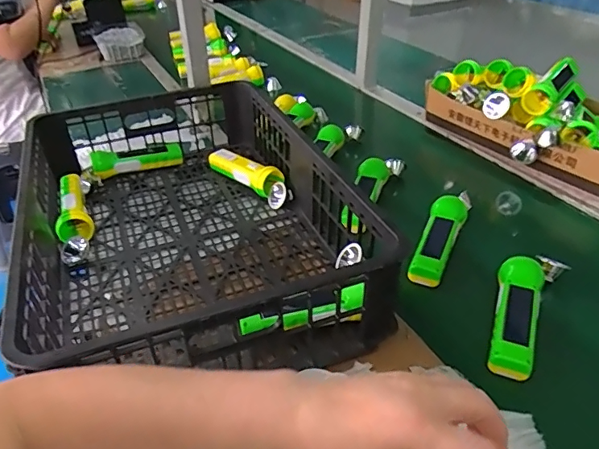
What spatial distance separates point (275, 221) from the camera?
2.355 ft

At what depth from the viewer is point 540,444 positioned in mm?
453

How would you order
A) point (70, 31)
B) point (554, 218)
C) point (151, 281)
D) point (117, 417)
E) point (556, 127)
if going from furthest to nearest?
point (70, 31)
point (554, 218)
point (556, 127)
point (151, 281)
point (117, 417)

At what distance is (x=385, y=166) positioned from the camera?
789mm

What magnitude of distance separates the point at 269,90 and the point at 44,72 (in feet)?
1.592

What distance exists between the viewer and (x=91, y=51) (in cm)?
106.0

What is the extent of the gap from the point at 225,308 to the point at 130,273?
0.250 metres

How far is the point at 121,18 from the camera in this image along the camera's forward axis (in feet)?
3.620

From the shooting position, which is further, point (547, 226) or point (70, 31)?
point (70, 31)

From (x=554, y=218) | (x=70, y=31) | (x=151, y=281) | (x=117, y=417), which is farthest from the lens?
(x=70, y=31)

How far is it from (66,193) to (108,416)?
45.5 cm

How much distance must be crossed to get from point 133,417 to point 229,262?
1.192ft

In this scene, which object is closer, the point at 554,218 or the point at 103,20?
the point at 554,218

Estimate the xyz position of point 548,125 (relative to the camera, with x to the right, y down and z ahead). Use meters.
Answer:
(0.367, -0.145, 0.739)

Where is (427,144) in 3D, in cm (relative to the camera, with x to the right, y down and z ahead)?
(24.4, -15.4, 94.8)

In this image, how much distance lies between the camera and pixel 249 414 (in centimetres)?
30.7

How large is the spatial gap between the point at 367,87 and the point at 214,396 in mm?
866

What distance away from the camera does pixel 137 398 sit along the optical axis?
0.300 meters

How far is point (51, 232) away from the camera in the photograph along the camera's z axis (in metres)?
0.615

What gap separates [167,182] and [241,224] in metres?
0.167

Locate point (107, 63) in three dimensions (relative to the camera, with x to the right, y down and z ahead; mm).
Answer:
(-423, -355, 1052)

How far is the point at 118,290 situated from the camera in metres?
0.597

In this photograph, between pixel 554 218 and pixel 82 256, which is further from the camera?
pixel 554 218
